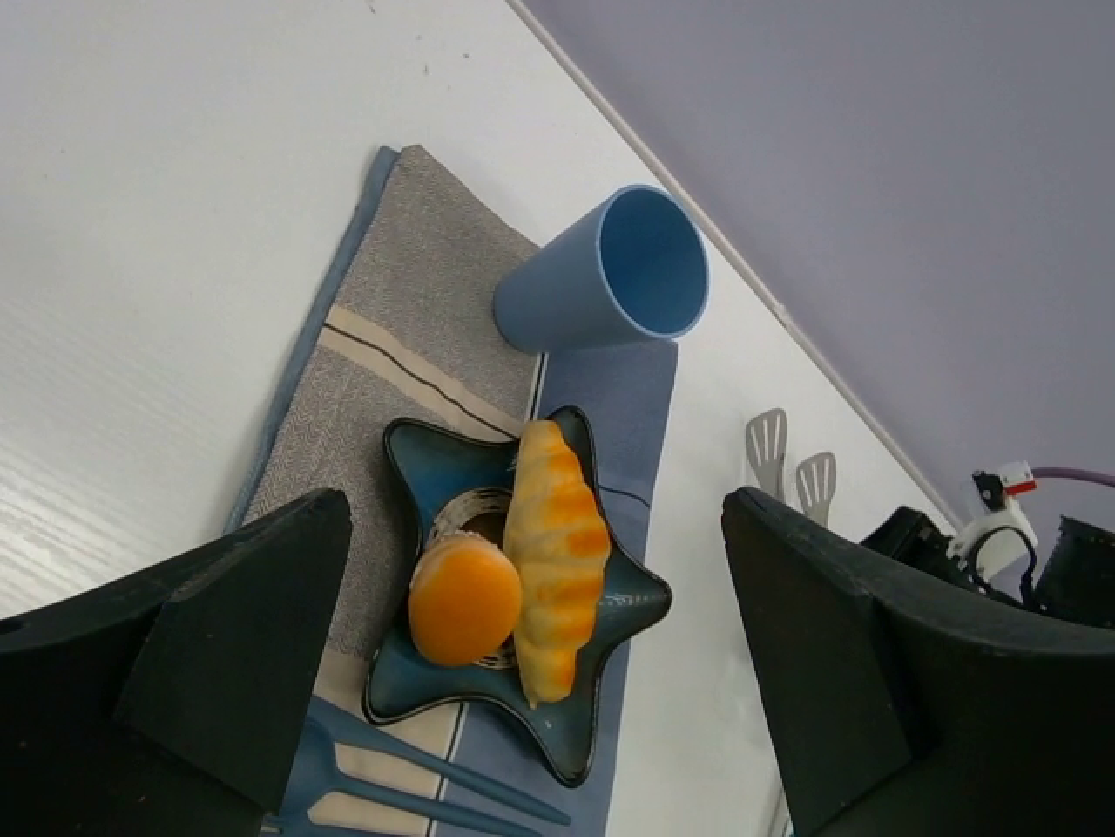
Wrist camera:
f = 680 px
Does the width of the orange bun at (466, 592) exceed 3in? no
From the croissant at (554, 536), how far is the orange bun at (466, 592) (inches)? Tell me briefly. Estimated: 2.3in.
